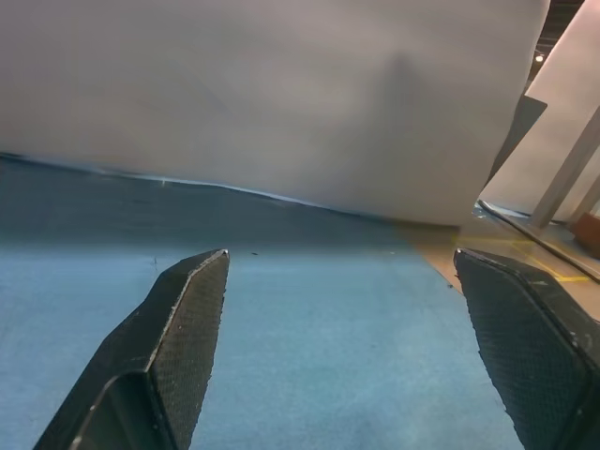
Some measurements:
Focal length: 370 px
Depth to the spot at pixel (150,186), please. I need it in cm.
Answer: 51.7 centimeters from the camera.
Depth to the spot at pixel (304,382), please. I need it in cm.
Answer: 26.4 centimeters from the camera.
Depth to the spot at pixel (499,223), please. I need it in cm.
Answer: 82.1 centimeters from the camera.
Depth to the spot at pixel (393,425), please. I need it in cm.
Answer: 24.9 centimeters from the camera.
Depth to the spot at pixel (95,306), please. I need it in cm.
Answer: 27.8 centimeters from the camera.
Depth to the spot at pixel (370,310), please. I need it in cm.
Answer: 37.3 centimeters from the camera.
